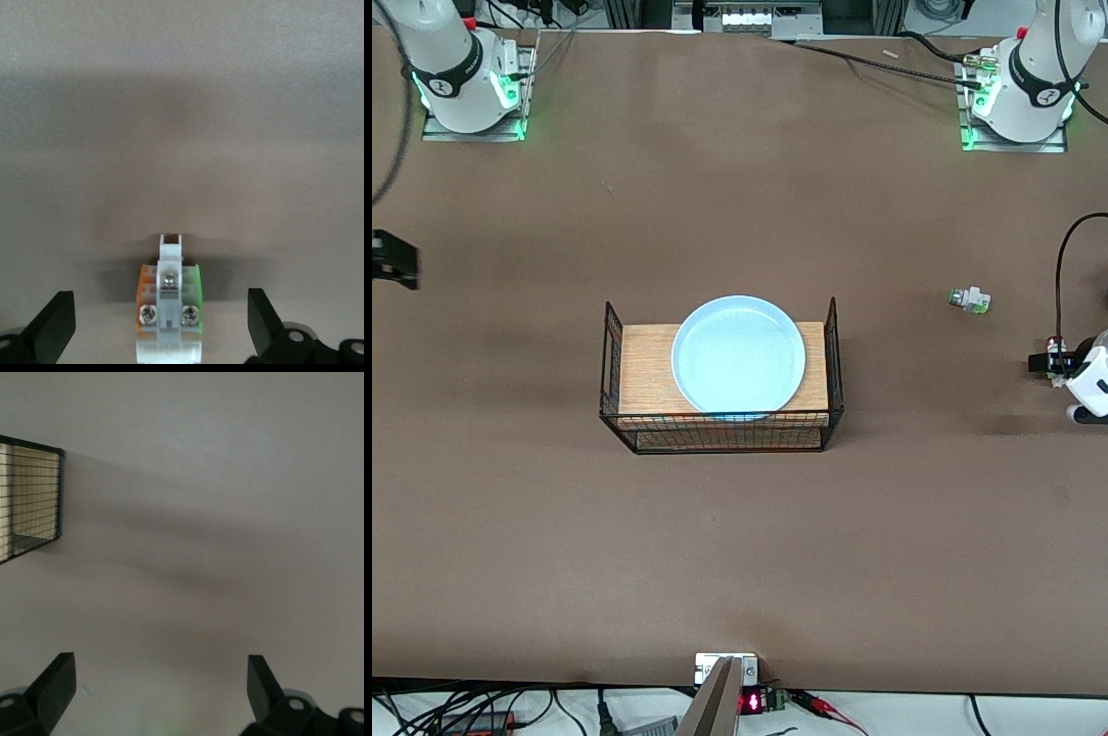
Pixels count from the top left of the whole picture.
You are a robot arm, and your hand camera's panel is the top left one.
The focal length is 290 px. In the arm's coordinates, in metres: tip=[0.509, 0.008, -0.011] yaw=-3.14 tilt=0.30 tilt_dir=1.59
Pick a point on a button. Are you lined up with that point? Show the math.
Button: at (169, 303)
Going straight down, the gripper lands at: (162, 296)
Error right in the image ≈ 0.006 m
Error up in the image ≈ 0.027 m (measured parallel to the ground, though from here the point appears below the landing spot)
Image right, in the arm's axes = (cos(yaw), sin(yaw)) = (cos(-3.14), sin(-3.14)) = (-1.000, -0.002)
Image up, in the arm's axes = (-sin(yaw), cos(yaw)) = (0.002, -1.000)
Move = error right × image right + error up × image up = 0.006 × (-1.000, -0.002) + 0.027 × (0.002, -1.000) = (-0.006, -0.027) m
New position = tip + move = (0.509, 0.008) + (-0.006, -0.027) = (0.503, -0.019) m
Distance to move = √((-0.006)² + (-0.027)²) = 0.028 m
Lined up (within 0.02 m)? 0.028 ≥ 0.02, so no
